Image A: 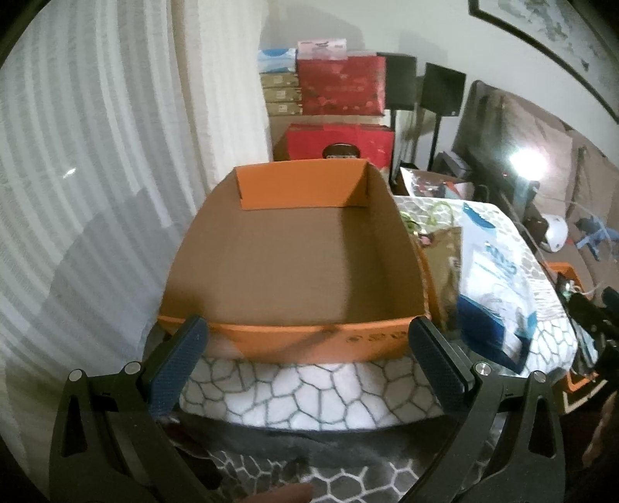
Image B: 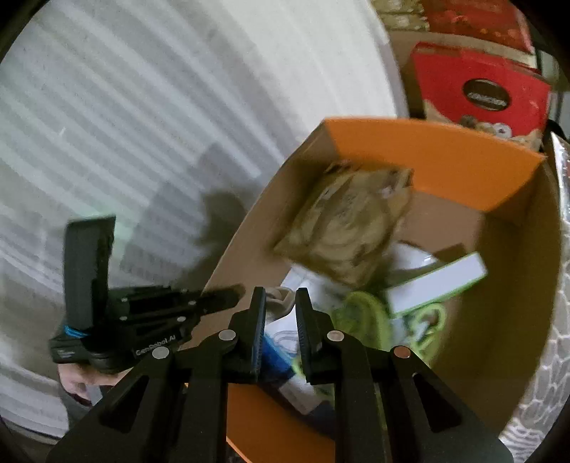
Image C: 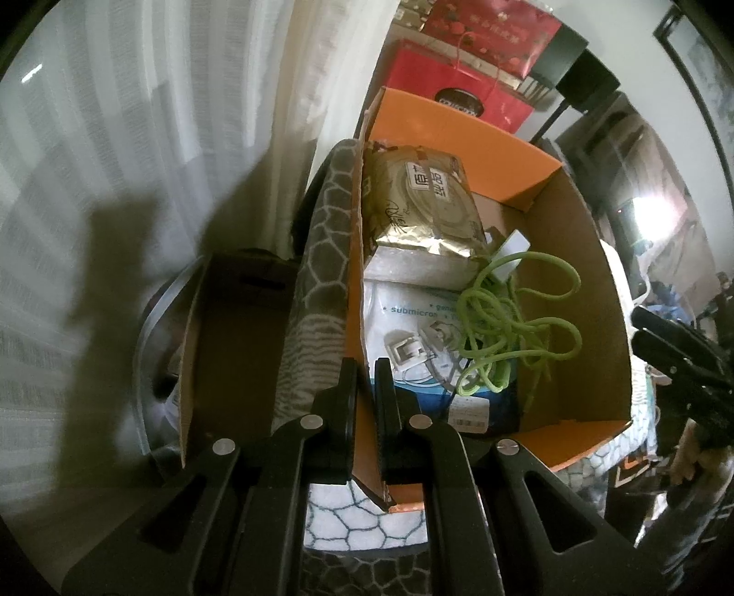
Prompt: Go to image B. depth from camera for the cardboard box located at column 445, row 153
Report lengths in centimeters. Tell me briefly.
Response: 14.5 centimeters or so.

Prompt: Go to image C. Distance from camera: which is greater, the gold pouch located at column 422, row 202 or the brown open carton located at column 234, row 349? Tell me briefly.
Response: The brown open carton is farther.

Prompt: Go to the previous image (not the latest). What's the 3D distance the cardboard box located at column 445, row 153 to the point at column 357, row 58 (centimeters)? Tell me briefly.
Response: About 24.0 centimeters apart.

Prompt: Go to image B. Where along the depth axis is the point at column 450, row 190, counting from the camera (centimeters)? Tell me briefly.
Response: About 17.3 centimeters.

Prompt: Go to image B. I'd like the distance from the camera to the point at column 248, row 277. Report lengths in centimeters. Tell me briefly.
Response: Its depth is about 21.5 centimeters.

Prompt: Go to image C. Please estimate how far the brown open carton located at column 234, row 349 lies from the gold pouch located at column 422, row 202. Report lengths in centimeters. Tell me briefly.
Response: The distance is about 35.7 centimeters.

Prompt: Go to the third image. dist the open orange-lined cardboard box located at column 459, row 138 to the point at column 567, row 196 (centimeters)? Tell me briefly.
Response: Approximately 14.8 centimeters.

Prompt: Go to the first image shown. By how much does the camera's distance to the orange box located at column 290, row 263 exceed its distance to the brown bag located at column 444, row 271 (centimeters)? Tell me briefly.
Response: The orange box located at column 290, row 263 is farther by 11.2 centimeters.

